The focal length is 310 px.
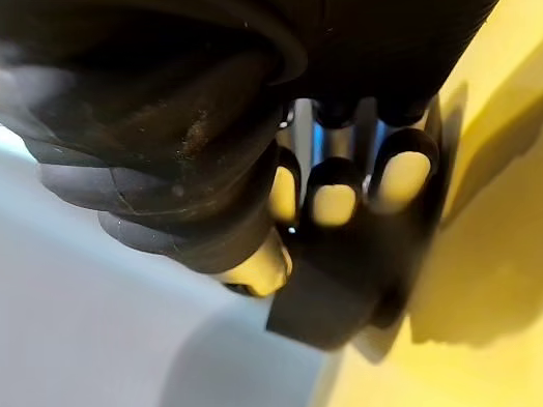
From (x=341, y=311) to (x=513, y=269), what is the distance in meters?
0.068

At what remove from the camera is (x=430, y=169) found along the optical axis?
0.352 feet

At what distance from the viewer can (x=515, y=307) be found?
0.091m

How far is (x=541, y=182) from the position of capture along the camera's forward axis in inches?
3.94

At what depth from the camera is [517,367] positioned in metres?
0.083

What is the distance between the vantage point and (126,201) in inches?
2.56

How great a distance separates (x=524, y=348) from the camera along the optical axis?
8.2cm

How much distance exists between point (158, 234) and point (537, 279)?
0.107 metres

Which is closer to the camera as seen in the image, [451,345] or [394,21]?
[394,21]

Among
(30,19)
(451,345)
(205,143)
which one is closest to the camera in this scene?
(30,19)

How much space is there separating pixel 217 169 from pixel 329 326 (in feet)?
0.365

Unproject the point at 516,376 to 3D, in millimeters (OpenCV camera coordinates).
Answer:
(69, 49, 82)

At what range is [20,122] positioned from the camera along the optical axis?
0.161ft

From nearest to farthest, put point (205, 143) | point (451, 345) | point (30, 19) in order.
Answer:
point (30, 19)
point (205, 143)
point (451, 345)

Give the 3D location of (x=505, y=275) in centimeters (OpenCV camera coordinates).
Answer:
(7.9, 2.4, 10.1)

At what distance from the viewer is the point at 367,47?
0.228 feet

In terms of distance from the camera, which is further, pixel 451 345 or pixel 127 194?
pixel 451 345

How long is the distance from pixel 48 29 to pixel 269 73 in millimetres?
33

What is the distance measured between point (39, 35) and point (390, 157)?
9.3cm

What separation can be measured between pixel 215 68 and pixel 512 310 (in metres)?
0.108

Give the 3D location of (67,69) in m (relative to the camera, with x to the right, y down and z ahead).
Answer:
(-0.027, -0.018, 0.044)

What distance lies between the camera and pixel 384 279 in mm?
133
